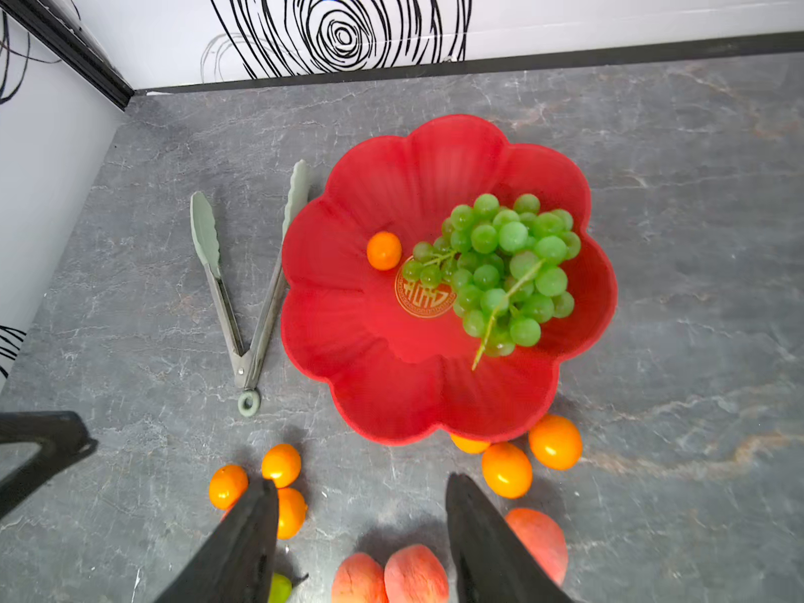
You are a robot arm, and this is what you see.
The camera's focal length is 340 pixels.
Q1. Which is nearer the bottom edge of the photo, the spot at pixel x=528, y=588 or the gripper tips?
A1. the spot at pixel x=528, y=588

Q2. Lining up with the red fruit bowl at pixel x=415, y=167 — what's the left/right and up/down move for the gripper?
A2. right 55 mm, then up 49 mm

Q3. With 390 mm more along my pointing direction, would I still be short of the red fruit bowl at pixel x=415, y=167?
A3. no

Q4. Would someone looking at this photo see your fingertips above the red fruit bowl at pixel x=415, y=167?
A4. no

